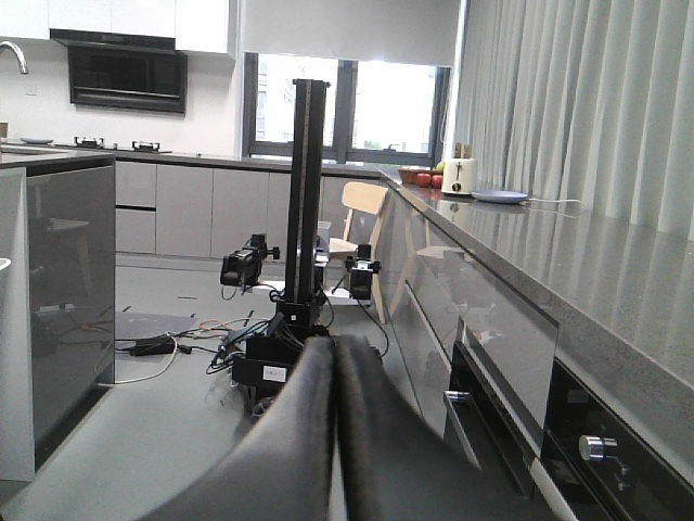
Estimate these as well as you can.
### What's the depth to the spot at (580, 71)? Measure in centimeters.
About 192.3 cm.

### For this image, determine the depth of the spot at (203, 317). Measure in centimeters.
Depth: 301.2 cm.

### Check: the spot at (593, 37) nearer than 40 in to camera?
No

